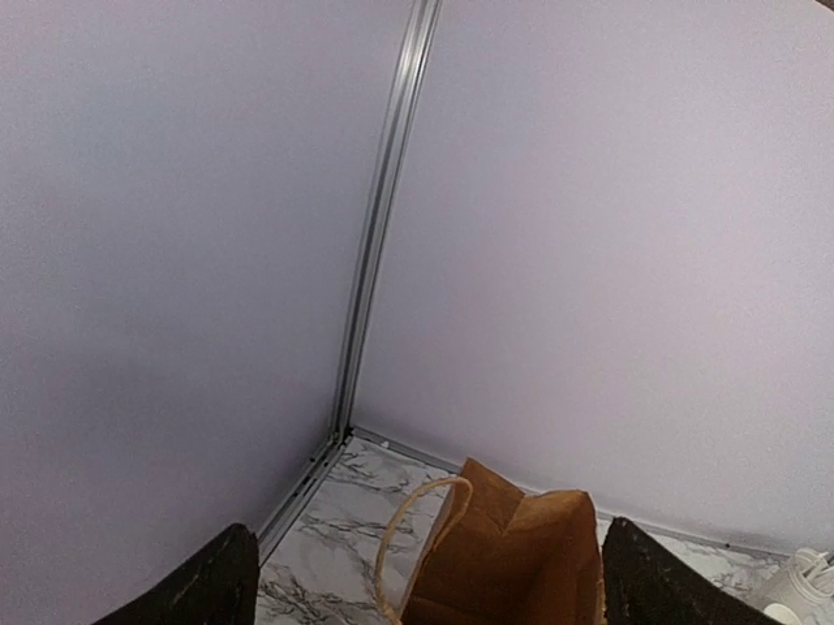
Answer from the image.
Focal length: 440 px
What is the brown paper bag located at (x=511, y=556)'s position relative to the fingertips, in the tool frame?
8 cm to the right, 27 cm down and 18 cm forward.
